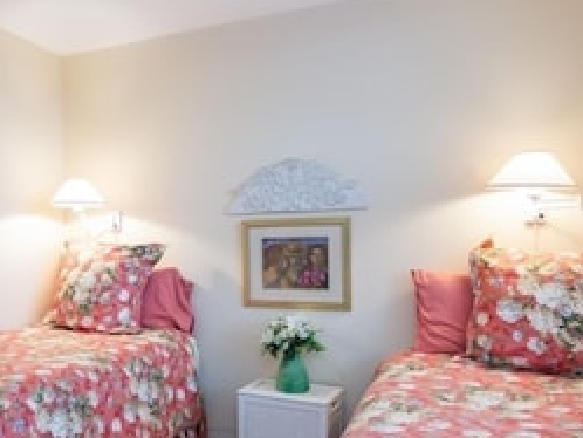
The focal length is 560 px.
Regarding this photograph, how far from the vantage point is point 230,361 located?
3.14 meters

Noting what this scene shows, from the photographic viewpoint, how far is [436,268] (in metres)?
2.92

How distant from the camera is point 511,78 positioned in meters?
2.89

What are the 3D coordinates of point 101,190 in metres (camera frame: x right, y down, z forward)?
(-1.24, -0.18, 3.40)

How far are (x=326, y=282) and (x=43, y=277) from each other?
67.5 inches

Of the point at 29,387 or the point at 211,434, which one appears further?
the point at 211,434

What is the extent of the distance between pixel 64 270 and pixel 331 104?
1.81 m

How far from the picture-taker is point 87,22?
3.02 metres

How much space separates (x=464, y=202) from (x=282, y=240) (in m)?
0.90

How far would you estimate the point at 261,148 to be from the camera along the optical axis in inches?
124

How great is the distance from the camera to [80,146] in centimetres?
344

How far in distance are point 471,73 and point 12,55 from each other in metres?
2.46

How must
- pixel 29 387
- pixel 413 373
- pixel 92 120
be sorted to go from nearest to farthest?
pixel 29 387
pixel 413 373
pixel 92 120

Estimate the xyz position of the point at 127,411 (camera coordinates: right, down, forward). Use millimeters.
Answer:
(-719, 832, 2257)

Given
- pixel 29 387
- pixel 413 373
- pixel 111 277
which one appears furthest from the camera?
pixel 111 277

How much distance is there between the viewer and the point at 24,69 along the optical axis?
10.3 feet

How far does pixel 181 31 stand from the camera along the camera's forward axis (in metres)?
3.29

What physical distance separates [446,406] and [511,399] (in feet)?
0.85

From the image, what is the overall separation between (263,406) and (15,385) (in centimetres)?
132

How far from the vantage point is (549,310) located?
237 cm

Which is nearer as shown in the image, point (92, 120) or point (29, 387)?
point (29, 387)

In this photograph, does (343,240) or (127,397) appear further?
(343,240)

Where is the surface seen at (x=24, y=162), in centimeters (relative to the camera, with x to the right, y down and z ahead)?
(-162, -34, 311)
